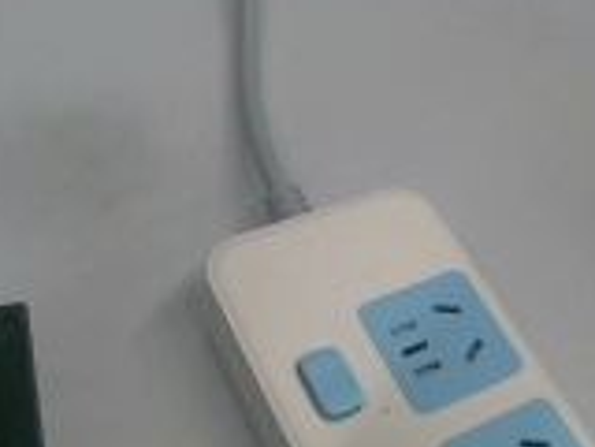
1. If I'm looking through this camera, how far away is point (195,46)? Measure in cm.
30.5 centimeters
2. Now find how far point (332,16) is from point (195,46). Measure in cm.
5.7 centimeters
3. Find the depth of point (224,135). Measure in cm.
27.9 centimeters
